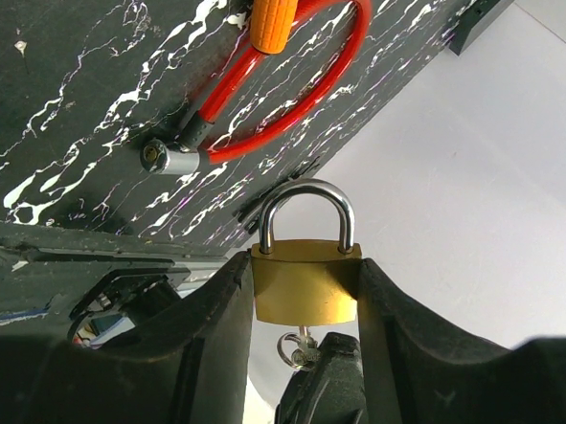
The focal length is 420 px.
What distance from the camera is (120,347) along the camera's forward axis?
7.1 centimetres

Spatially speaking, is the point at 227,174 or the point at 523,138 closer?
the point at 227,174

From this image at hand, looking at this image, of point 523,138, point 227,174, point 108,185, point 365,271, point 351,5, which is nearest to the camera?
point 365,271

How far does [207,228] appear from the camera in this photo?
54.6 centimetres

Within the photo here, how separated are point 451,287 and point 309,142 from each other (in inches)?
14.85

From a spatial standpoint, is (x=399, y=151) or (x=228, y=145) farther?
(x=399, y=151)

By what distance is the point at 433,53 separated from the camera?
71.1 centimetres

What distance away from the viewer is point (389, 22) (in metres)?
0.457

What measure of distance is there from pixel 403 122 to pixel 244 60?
545 millimetres

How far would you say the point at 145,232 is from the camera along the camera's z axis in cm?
41.6

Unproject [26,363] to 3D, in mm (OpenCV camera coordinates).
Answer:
(-21, 13, 36)

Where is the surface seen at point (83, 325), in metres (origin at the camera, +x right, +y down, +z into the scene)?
(-0.214, 0.123, 0.458)

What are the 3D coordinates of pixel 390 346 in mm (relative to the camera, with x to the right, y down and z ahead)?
(21, 27, 81)

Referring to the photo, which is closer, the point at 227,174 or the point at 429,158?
the point at 227,174

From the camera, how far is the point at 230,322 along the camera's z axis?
10.0 cm

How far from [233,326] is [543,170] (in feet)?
2.589

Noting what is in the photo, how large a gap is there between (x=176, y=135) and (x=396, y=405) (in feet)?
0.929

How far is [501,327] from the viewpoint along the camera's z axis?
2.283 ft

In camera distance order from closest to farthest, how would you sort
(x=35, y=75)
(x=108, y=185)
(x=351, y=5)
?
(x=35, y=75)
(x=108, y=185)
(x=351, y=5)

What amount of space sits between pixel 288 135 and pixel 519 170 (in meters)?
0.481

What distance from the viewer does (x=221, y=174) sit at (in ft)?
1.469

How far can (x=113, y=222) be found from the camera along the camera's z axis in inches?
14.08

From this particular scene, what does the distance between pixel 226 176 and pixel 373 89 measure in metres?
0.286
